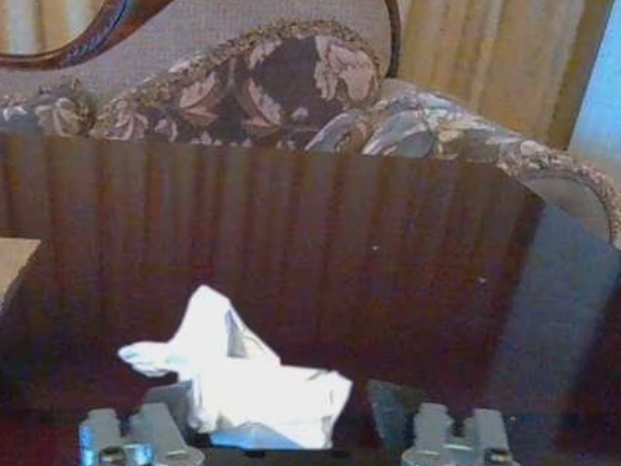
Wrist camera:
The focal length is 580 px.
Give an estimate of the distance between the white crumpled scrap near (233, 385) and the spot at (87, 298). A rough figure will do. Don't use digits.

One hundred twelve millimetres

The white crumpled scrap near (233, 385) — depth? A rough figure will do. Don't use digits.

Two hundred eight millimetres

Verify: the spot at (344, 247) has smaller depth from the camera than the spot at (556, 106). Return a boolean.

True

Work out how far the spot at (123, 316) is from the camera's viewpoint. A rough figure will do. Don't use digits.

Two hundred seventy-one millimetres

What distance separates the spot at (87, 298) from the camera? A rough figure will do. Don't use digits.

Two hundred eighty millimetres

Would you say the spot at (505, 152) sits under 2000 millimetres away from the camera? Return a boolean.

True

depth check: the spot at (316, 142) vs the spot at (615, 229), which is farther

The spot at (316, 142)

